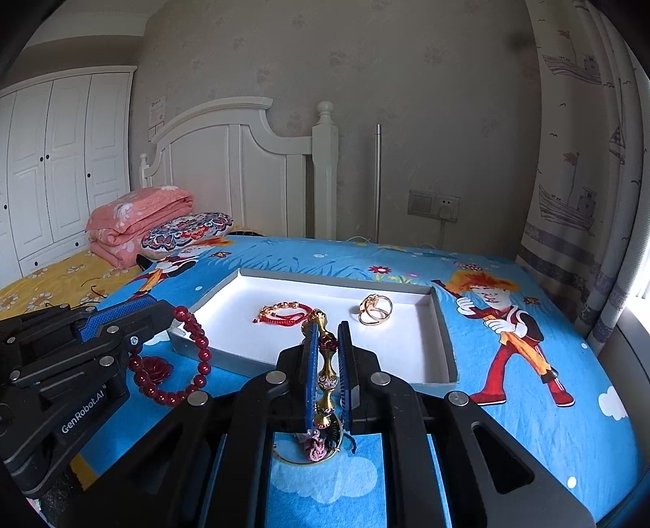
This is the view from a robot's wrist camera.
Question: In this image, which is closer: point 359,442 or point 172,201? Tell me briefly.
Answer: I'd say point 359,442.

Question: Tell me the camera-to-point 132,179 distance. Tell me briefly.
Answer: I'd say 62.3 inches.

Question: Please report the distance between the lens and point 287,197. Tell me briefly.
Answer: The depth is 37.3 inches.

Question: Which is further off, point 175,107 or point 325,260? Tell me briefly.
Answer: Point 175,107 is the farther one.

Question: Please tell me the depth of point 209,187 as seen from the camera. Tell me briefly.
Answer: Roughly 43.9 inches from the viewpoint.

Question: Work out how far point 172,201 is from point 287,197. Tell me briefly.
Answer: ~25.4 inches

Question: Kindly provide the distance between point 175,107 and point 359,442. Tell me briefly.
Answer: That's roughly 70.4 inches.

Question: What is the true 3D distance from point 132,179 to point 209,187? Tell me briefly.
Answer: They're about 49.0 inches apart.

